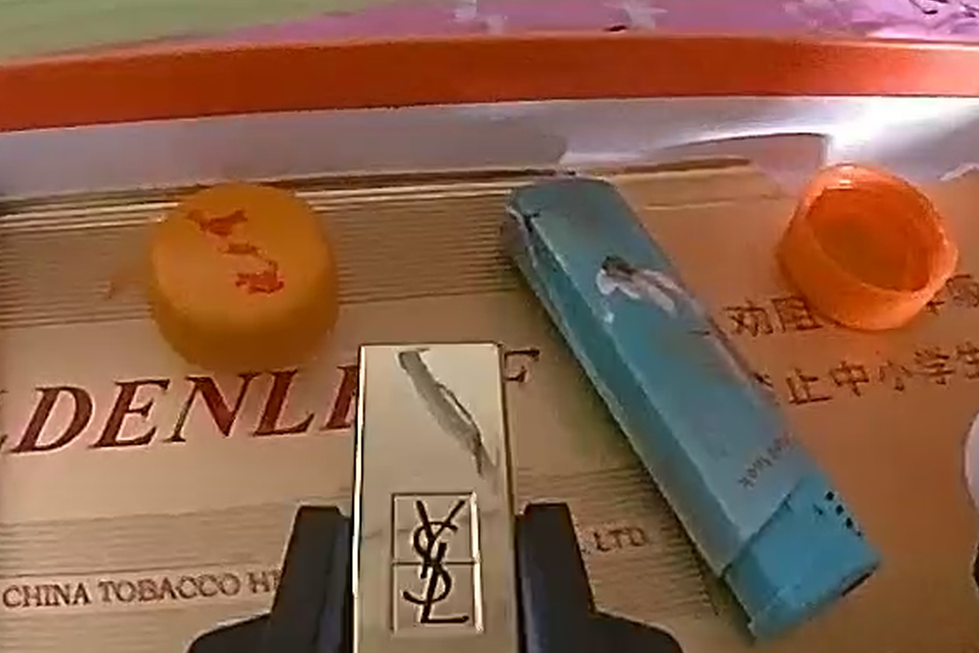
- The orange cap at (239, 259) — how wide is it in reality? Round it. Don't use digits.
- three centimetres
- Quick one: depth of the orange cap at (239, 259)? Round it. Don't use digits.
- sixteen centimetres
